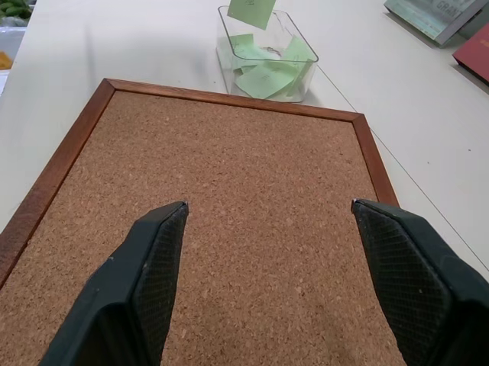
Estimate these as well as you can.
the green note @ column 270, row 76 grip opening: 3.9 centimeters
